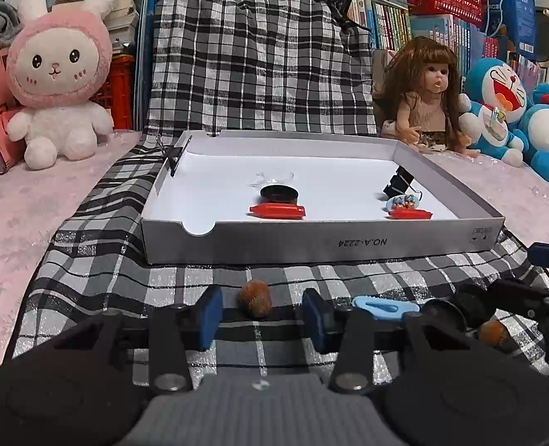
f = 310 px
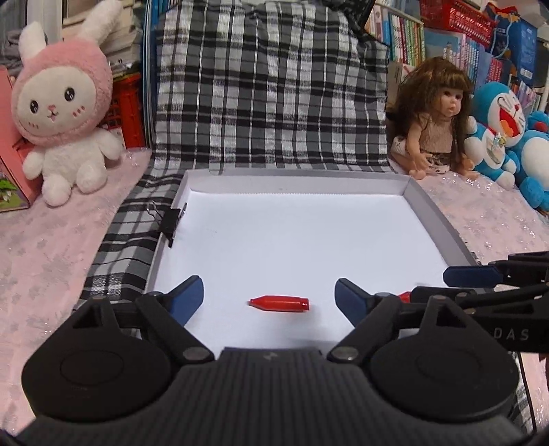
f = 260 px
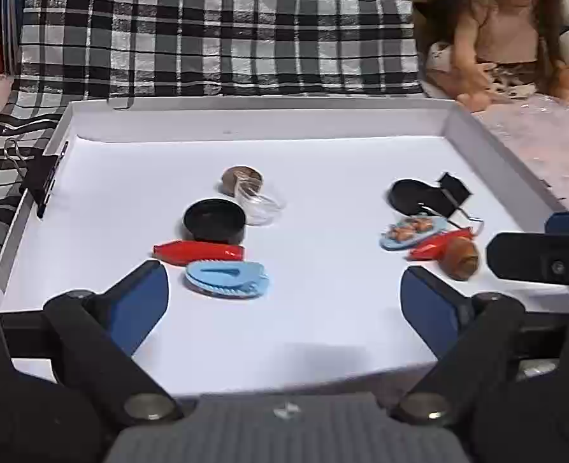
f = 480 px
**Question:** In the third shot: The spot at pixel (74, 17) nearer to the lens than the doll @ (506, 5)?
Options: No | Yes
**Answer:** Yes

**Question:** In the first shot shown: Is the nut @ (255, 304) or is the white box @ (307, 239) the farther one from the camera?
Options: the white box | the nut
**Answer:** the white box

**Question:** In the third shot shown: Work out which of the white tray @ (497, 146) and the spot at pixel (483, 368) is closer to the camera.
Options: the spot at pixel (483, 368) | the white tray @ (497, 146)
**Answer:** the spot at pixel (483, 368)

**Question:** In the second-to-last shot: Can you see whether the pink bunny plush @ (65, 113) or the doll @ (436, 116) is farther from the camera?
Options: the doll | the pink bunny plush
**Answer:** the doll

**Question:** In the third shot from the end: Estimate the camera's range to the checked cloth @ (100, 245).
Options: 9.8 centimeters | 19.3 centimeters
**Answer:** 19.3 centimeters

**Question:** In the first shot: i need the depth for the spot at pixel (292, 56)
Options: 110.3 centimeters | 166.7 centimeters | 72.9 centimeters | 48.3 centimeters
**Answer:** 48.3 centimeters

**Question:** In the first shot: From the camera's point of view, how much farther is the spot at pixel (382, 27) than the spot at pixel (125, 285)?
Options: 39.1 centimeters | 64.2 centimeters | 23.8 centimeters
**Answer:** 39.1 centimeters

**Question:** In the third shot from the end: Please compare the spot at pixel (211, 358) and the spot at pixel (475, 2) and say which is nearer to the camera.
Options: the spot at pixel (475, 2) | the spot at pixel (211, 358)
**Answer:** the spot at pixel (211, 358)

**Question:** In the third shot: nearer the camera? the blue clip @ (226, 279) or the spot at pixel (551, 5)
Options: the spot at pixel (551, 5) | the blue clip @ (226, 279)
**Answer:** the blue clip @ (226, 279)

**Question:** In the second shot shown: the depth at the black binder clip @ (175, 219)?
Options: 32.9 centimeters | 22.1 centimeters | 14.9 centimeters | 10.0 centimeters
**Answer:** 22.1 centimeters

